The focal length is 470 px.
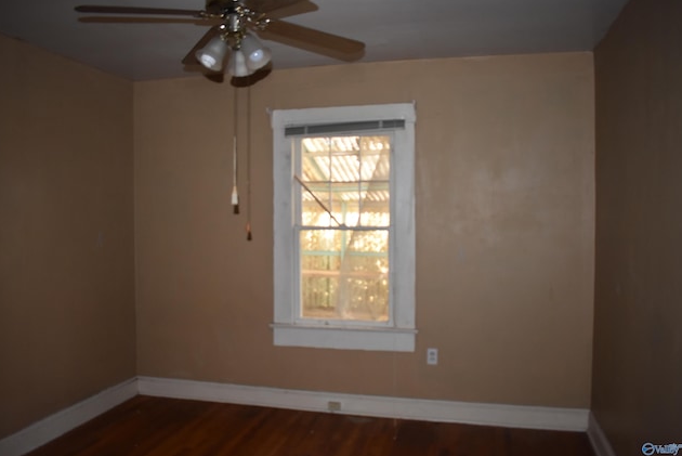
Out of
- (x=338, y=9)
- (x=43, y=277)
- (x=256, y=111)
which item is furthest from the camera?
(x=256, y=111)

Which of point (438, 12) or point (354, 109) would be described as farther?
point (354, 109)

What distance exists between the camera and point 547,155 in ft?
10.5

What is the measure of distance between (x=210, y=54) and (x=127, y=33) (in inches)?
52.6

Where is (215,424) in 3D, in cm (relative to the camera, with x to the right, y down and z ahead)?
(-89, 140, 337)

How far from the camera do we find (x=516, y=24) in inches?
107

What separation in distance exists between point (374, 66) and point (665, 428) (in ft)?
8.98

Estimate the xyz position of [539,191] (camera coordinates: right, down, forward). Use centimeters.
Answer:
(136, -25, 323)

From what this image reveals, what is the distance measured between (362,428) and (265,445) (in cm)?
67

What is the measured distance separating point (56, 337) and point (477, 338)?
2902mm

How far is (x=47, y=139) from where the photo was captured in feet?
10.2

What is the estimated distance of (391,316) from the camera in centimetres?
347

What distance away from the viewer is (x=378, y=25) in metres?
2.74

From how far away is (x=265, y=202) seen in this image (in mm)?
3662

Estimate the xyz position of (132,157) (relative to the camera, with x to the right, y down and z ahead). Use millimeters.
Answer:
(-1723, -582, 3892)

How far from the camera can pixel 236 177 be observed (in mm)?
3714

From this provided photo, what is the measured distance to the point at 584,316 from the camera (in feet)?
10.4

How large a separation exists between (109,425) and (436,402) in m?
2.34

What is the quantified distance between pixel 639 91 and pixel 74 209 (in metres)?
3.53

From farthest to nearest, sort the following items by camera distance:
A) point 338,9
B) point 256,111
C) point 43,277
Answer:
point 256,111, point 43,277, point 338,9

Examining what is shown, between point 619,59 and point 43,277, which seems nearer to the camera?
point 619,59

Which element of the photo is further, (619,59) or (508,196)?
(508,196)

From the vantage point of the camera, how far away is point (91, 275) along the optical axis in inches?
137
